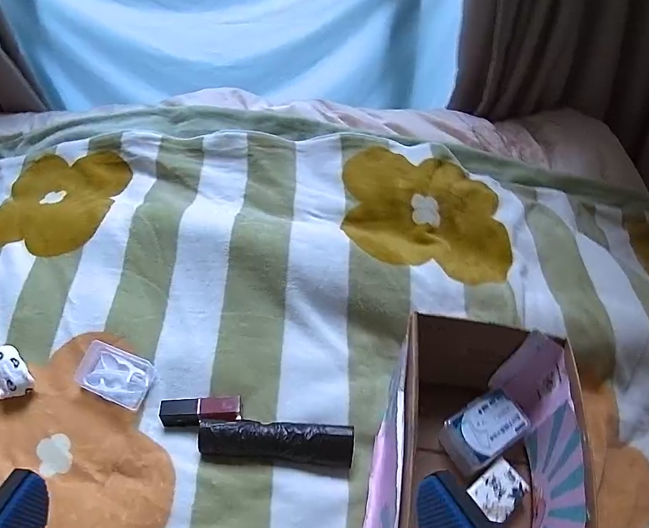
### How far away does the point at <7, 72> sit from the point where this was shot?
Looks like 80.7 centimeters.

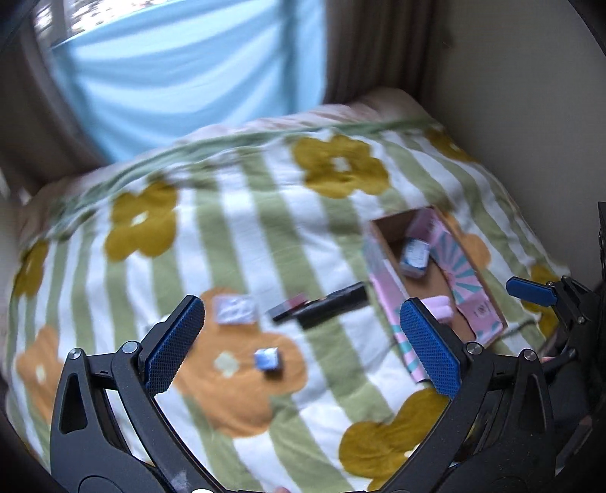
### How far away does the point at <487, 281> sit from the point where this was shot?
Looks like 45.4 centimeters.

